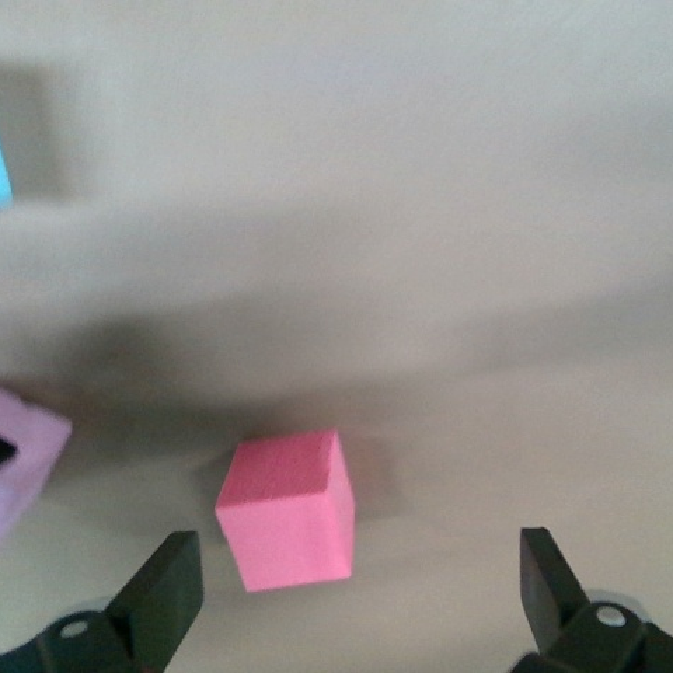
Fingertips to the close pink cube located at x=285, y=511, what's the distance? 12.3 cm.
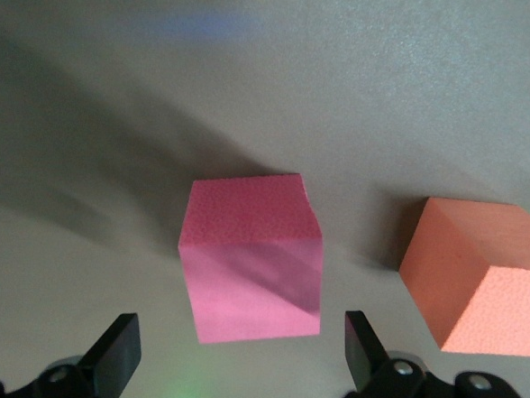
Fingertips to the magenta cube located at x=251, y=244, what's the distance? 4.8 cm.
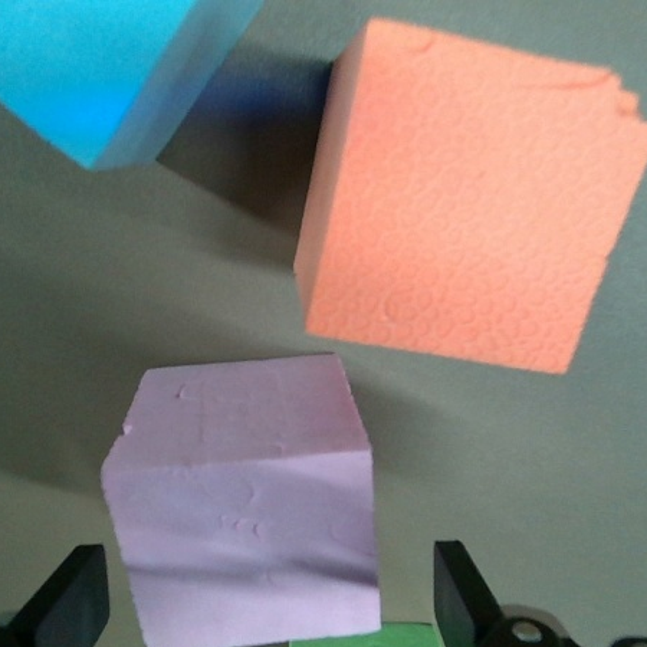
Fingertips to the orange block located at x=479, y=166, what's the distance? 11.9 cm.
